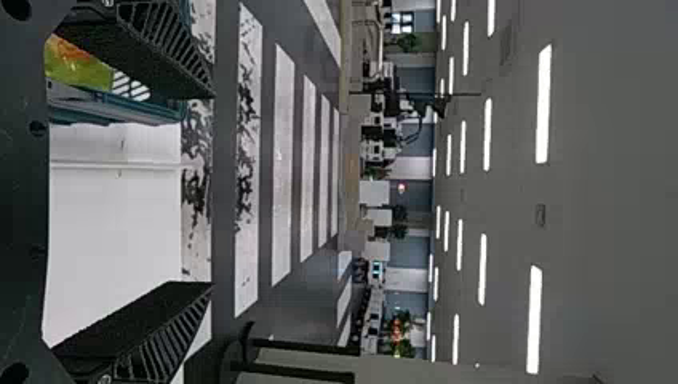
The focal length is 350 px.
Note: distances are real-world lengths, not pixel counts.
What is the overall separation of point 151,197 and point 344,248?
6368 millimetres

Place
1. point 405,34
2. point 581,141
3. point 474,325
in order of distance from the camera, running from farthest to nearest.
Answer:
point 405,34
point 474,325
point 581,141

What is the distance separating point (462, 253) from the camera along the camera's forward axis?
319.69 inches

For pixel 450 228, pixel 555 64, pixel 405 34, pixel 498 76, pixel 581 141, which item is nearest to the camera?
pixel 581 141

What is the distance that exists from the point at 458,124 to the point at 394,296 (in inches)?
355.84

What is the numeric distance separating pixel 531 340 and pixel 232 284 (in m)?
3.383

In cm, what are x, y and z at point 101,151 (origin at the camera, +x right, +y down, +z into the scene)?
(-32.2, -5.3, 46.6)

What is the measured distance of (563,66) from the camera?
3384 mm

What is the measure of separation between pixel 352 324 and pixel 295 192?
6672mm

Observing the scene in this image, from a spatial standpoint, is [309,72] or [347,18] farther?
[347,18]

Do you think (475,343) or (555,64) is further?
(475,343)

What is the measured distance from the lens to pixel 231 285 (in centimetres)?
244.5

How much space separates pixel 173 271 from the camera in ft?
2.030

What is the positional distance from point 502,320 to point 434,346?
24.212ft

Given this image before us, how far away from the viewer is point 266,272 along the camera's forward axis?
3.095 m

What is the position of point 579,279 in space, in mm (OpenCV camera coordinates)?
(2063, 763, 2948)

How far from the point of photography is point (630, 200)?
7.712 feet

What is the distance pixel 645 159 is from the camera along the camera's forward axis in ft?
7.309

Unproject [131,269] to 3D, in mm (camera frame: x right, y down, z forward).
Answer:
(-314, 120, 521)

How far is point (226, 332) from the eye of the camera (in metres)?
2.379

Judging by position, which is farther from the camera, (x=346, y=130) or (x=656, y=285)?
(x=346, y=130)

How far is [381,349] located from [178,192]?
35.244 feet

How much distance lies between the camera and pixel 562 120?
11.102 ft
